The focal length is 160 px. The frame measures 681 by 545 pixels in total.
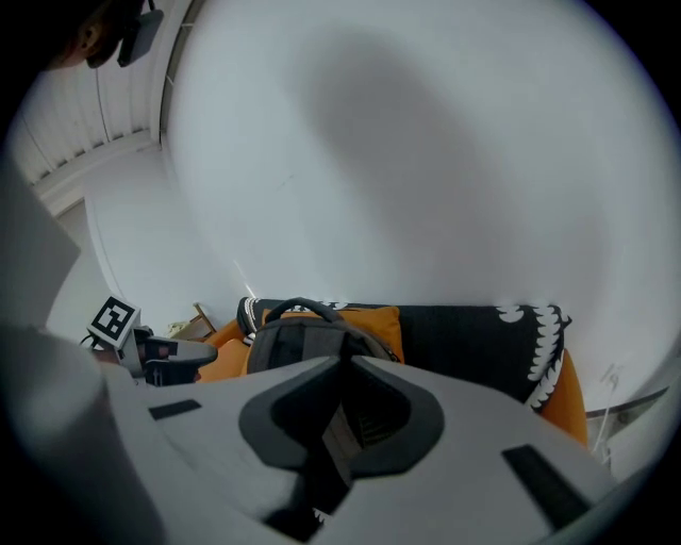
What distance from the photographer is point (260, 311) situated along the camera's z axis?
0.87 metres

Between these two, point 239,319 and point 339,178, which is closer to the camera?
point 339,178

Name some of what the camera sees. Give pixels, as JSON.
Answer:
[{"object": "backpack", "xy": [303, 344]}]

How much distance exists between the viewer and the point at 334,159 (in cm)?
27.9

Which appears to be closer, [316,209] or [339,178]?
[339,178]

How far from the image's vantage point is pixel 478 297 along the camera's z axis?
24.9 centimetres

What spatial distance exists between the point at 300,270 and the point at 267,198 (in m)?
0.25

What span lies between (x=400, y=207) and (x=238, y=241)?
75.6 centimetres

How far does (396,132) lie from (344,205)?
16.8 cm

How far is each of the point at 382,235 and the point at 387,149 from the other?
0.16 m

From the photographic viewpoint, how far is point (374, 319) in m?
0.26

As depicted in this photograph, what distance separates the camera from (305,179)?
1.107 ft

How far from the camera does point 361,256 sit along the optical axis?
14.15 inches

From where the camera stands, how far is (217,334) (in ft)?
3.38

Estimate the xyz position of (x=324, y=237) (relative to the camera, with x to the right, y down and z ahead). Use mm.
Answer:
(-46, -87, 396)

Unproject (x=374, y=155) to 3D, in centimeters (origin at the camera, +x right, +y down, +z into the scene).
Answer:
(5.5, -20.2, 24.0)

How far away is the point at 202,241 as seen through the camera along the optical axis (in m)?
1.22

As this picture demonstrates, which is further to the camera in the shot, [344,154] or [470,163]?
[344,154]
